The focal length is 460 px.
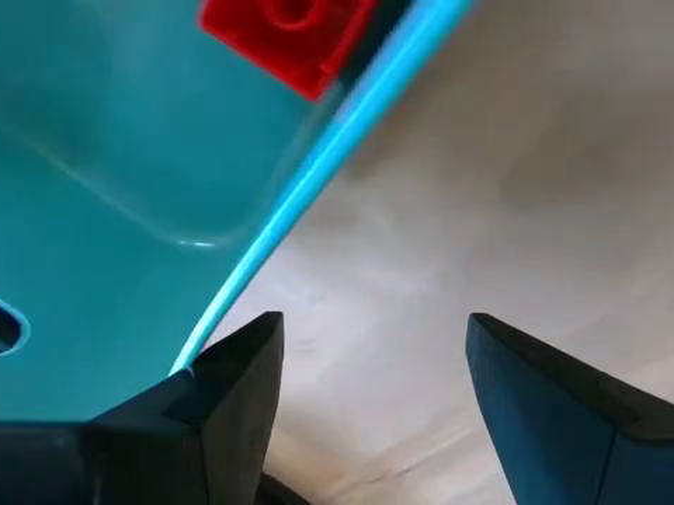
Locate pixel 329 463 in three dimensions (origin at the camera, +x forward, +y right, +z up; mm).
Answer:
(205, -4, -96)

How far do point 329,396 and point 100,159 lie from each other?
124mm

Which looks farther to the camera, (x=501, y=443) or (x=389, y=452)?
(x=389, y=452)

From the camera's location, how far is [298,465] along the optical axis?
211 millimetres

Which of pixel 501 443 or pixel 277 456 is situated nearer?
pixel 501 443

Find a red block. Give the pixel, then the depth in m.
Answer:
(289, 35), 0.117 m

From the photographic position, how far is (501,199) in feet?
0.429

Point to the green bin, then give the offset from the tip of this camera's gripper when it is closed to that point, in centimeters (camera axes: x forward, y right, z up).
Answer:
(59, 156), offset (5.5, -11.1, 5.5)

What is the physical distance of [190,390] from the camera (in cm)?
6.6

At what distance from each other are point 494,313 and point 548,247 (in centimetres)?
2.8

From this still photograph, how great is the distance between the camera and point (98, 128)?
15.5 cm

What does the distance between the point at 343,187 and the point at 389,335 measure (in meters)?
0.057

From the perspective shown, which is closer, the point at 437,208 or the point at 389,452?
the point at 437,208

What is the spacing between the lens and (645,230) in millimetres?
124

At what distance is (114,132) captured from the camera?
0.154 m

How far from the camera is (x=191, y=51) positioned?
0.441 ft

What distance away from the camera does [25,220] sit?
154mm

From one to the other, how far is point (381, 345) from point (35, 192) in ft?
0.438

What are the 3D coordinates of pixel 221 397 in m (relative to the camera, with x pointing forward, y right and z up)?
(0.065, -0.017, -0.021)
